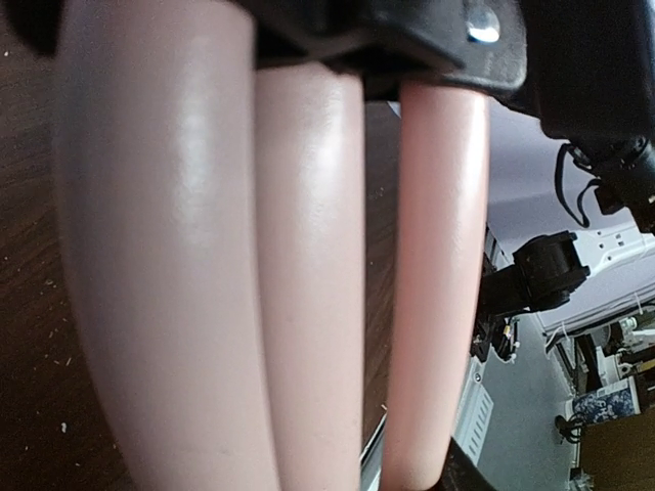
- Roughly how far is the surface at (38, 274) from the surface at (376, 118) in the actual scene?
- 45.9 cm
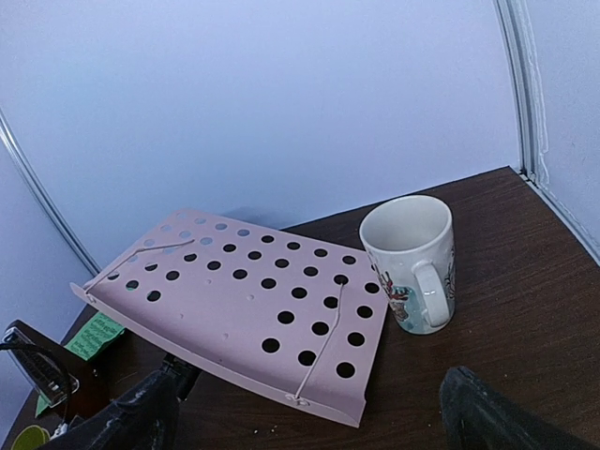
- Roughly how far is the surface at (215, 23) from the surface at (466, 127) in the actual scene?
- 49.1 cm
